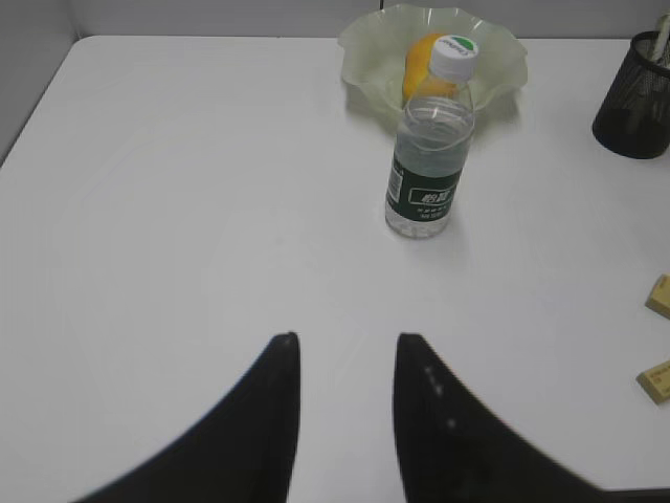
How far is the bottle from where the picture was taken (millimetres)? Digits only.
372
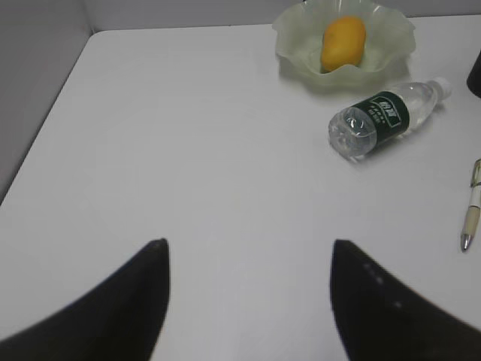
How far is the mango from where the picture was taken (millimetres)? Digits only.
541
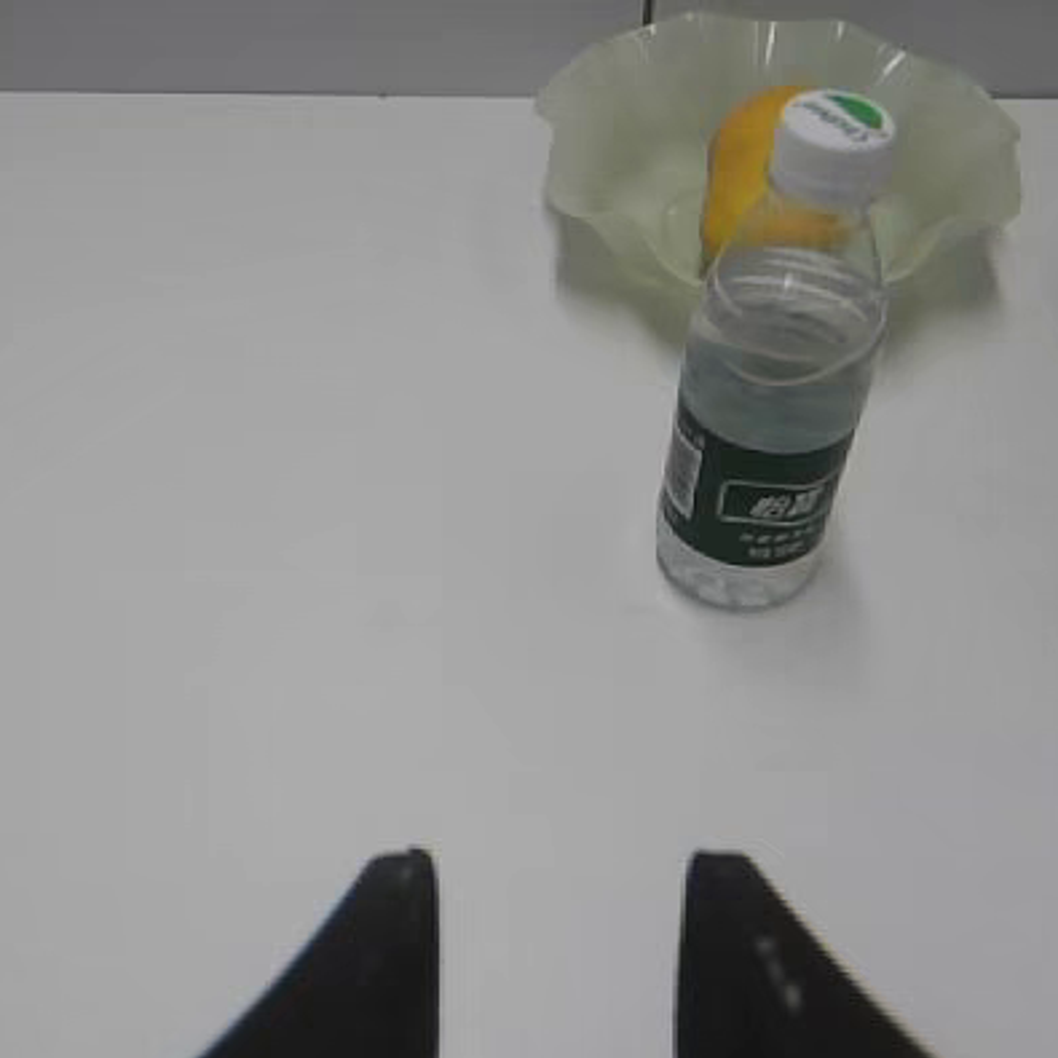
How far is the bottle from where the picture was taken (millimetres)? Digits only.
372
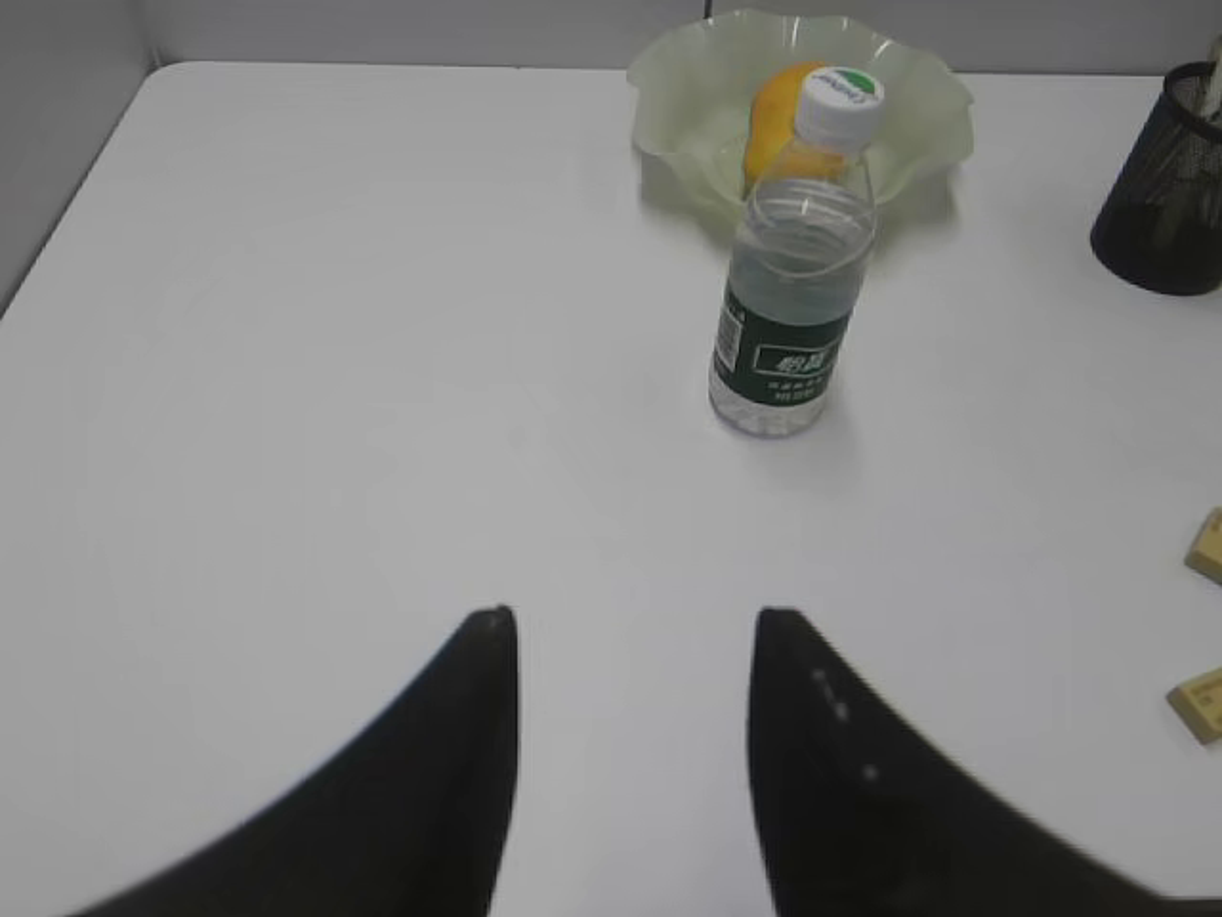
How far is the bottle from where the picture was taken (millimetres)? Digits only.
372
